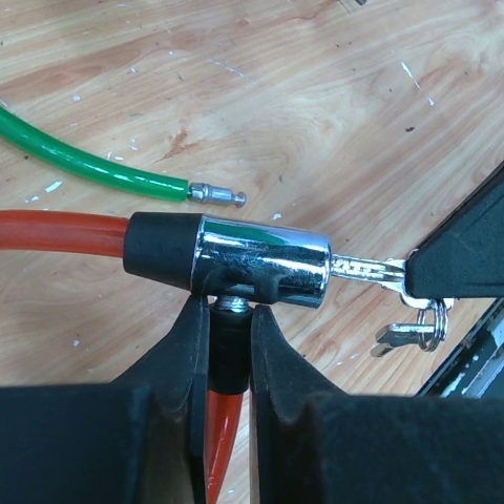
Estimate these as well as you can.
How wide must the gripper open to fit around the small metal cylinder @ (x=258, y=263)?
Best guess: 2.2 cm.
